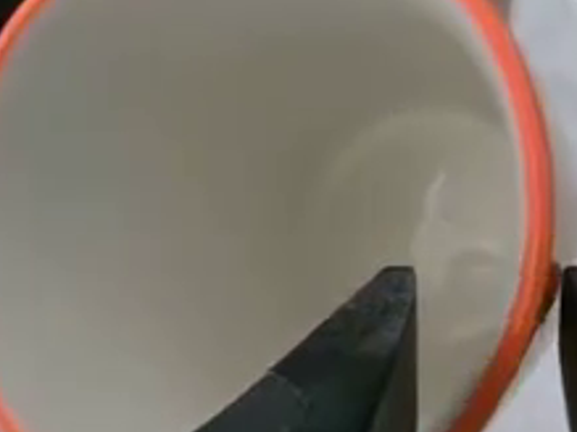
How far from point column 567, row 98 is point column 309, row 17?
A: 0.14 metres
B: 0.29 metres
B
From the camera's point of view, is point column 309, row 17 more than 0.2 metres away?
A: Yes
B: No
B
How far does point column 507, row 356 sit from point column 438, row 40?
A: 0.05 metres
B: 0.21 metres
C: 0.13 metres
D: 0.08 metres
A
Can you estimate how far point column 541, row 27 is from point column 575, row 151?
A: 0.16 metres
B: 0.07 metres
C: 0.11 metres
B
